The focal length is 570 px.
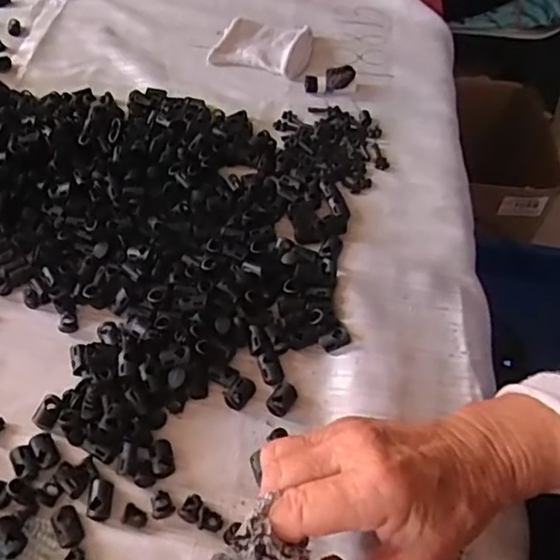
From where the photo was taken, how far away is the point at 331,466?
0.920 ft

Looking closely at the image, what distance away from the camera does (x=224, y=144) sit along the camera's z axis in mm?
473

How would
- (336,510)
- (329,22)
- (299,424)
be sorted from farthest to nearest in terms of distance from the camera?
(329,22) → (299,424) → (336,510)

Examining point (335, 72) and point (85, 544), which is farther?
point (335, 72)

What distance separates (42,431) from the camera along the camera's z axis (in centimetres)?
34.7

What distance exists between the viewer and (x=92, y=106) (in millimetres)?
484

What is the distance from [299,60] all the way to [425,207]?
0.197 metres

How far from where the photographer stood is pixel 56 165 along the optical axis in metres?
0.433

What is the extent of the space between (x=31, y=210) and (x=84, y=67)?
0.196m

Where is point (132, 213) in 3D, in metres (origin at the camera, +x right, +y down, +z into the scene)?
(-0.113, -0.051, 0.425)

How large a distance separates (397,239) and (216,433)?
0.621 feet

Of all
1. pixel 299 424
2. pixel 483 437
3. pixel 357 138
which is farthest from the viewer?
pixel 357 138

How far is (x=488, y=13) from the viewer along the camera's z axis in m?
0.733

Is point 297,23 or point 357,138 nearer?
point 357,138

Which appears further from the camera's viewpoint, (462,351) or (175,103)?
(175,103)

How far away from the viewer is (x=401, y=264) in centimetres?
41.8

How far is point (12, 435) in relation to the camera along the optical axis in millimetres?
345

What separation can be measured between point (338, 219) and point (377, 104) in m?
0.143

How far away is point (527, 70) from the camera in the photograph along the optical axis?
3.627ft

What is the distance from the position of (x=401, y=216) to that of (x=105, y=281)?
0.226 m

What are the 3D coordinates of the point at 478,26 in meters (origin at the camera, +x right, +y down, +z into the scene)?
(0.260, -0.335, 0.758)

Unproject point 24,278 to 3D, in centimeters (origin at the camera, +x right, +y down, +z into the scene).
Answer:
(-18.8, -0.1, 40.5)

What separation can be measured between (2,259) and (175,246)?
12.8 cm
